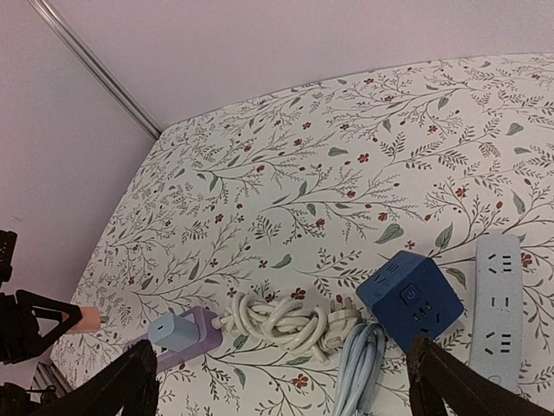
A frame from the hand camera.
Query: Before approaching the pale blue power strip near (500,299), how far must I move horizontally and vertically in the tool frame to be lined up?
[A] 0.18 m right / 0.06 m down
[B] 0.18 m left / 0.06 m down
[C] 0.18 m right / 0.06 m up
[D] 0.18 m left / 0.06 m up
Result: [A]
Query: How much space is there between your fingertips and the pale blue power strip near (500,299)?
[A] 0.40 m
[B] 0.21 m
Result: [B]
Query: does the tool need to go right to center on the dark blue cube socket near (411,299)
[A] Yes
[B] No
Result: [A]
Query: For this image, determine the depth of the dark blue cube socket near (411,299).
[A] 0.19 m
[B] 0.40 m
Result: [A]
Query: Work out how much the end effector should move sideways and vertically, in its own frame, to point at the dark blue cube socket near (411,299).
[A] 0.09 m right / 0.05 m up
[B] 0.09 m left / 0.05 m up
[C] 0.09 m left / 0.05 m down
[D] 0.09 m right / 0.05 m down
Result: [D]
